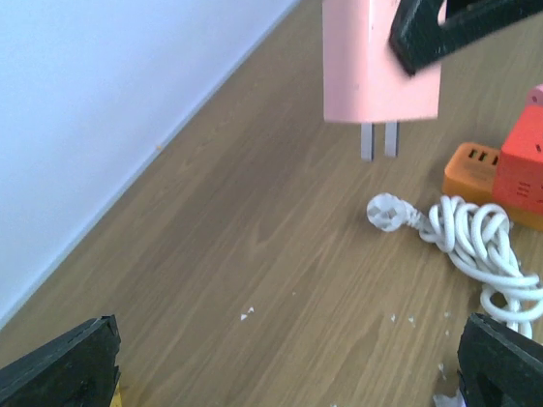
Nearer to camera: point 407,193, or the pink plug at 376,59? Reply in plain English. Should be the pink plug at 376,59.
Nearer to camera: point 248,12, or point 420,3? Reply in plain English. Should be point 420,3.
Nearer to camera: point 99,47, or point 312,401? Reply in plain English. Should be point 312,401.
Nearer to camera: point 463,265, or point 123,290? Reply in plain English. Should be point 463,265.
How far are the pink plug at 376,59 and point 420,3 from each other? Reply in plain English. They're about 0.8 inches apart.
